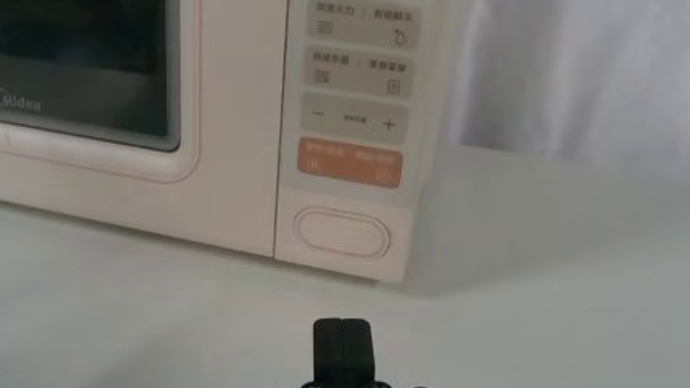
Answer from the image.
What would a ruler say the button located at (345,232) is, lengthwise (mm)? Leave out the unit. 57
Report the depth value at the button located at (345,232). (in mm) Leave out the unit. 362
